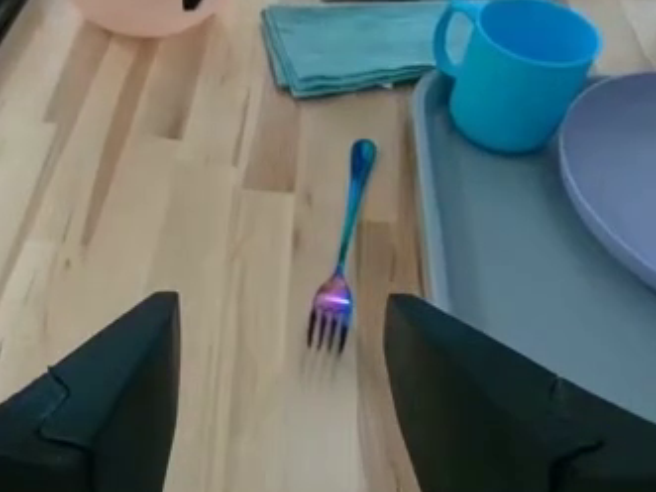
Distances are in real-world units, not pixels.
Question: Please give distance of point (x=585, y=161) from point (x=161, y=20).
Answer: 37.5 centimetres.

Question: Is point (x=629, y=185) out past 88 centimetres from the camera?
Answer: No.

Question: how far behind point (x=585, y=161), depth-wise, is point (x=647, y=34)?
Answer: 15.1 centimetres.

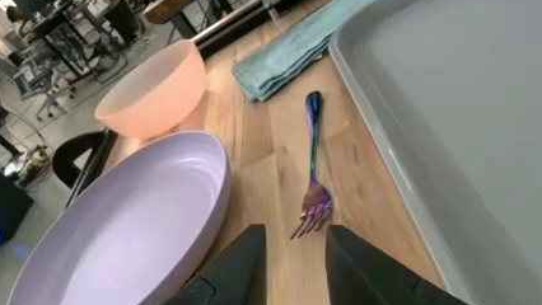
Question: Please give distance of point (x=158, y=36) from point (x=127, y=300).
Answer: 515.7 centimetres.

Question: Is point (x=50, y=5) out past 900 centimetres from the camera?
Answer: No.

